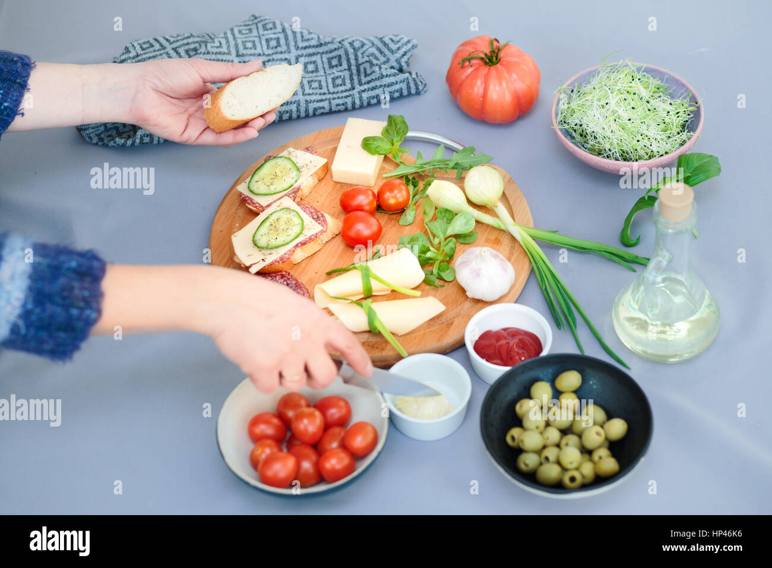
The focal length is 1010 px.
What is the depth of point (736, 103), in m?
1.091
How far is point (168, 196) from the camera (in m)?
1.095
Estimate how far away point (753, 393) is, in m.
0.871
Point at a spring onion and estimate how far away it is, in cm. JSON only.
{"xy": [544, 272], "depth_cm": 95.2}
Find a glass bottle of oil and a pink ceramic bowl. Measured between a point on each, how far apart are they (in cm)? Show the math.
Glass bottle of oil: pixel (668, 289), depth ~ 86.7 cm
Pink ceramic bowl: pixel (640, 165), depth ~ 97.5 cm
Gap across the image ~ 11.8 cm
Depth gap = 97.5 - 86.7 = 10.8 cm
Total distance = sqrt(gap across the image**2 + depth gap**2) = sqrt(11.8**2 + 10.8**2) = 16.0 cm
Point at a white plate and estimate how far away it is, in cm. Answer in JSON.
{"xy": [268, 402], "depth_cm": 86.9}
